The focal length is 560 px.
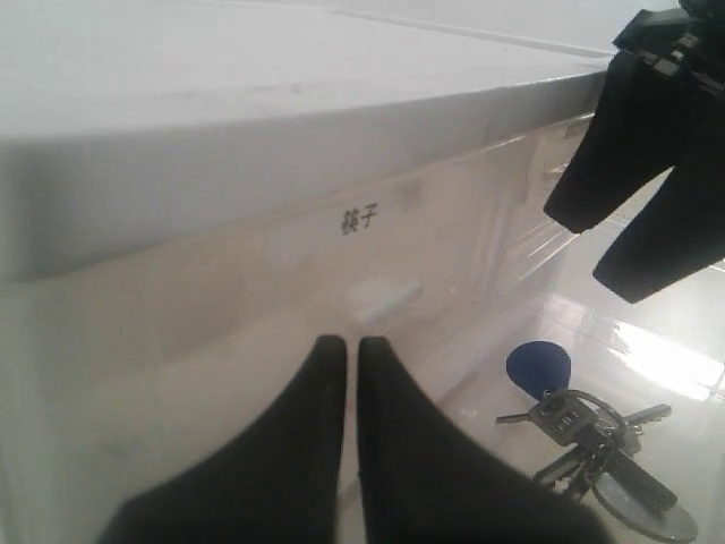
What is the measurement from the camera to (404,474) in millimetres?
66

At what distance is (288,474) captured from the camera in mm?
66

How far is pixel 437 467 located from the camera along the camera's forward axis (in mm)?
67

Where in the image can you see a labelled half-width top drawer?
[360, 221]

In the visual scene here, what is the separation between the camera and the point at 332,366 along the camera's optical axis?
0.330ft

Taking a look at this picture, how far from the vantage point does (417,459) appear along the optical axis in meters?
0.069

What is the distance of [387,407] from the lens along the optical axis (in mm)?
86

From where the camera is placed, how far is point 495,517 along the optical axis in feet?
0.174

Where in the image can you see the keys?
[590,448]

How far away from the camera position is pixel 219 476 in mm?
63

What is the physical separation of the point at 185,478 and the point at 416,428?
0.032 m

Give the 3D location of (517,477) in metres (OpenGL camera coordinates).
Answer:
(0.018, -0.027, -0.066)

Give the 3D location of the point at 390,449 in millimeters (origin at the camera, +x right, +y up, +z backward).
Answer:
(4, -27, -75)
